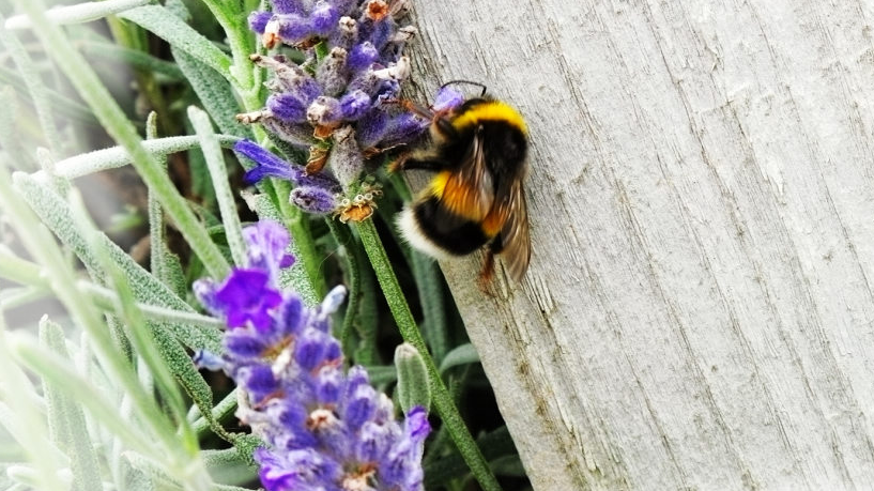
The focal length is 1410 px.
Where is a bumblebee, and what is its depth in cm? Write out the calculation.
Location: (473, 186)
Edge pixels: (473, 98), (479, 282)
Apparent size = sqrt((479 - 473)^2 + (282 - 98)^2) = 184 px
Real size: about 1.9 cm
Depth = focal length * real size / apparent size = 1410 * 1.9 / 184 = 14.6 cm
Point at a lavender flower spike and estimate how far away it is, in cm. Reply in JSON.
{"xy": [315, 414], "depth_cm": 13.3}
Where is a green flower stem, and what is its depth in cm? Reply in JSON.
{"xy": [105, 106], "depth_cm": 12.7}
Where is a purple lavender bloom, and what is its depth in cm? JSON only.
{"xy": [320, 4], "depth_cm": 14.7}
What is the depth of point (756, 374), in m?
0.158
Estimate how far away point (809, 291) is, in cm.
15.8
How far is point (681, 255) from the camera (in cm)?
15.8
